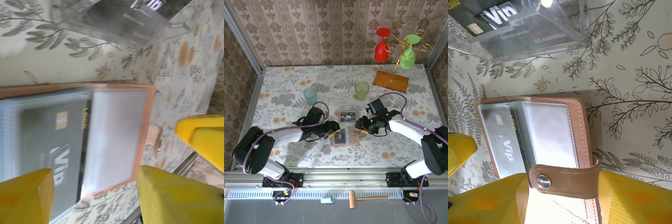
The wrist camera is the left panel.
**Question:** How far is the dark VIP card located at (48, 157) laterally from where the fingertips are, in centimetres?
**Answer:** 2.8 cm left

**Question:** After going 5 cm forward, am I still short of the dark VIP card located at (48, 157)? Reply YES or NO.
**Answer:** NO

